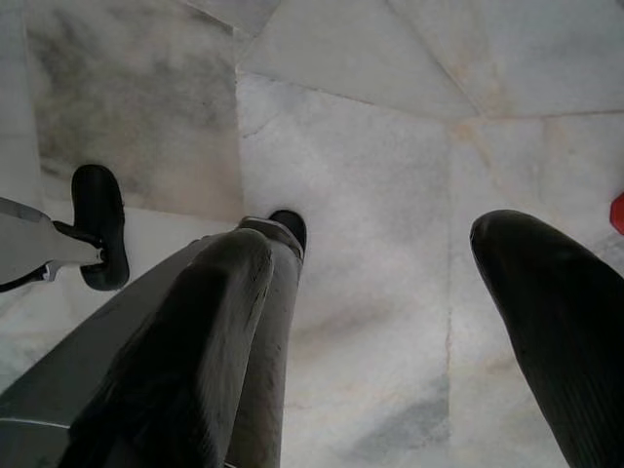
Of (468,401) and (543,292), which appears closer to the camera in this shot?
(543,292)

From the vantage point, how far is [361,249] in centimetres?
63.2

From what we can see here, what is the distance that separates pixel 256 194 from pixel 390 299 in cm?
27.3

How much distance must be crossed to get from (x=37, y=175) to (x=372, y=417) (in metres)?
0.67

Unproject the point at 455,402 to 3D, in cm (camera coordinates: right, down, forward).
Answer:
(24.2, 28.8, 67.0)

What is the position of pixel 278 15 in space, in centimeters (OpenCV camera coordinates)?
(-5.2, -32.4, 58.7)

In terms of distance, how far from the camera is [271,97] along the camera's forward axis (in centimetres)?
60.2

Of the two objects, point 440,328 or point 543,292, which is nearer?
point 543,292

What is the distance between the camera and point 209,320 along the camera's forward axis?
0.07 meters

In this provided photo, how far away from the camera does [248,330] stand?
0.09 meters

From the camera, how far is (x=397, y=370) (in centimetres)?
66.1

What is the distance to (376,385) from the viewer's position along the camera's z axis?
664 millimetres

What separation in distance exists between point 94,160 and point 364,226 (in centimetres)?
43.4

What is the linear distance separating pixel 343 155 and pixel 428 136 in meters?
0.14

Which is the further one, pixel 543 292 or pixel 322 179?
pixel 322 179

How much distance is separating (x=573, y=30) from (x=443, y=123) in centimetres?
23.8

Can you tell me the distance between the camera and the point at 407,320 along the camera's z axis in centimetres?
64.9

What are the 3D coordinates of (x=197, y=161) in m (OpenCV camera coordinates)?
(-0.179, -0.110, 0.612)

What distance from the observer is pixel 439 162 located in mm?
616

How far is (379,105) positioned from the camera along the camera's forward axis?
1.984 ft

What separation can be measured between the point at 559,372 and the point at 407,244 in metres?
0.57
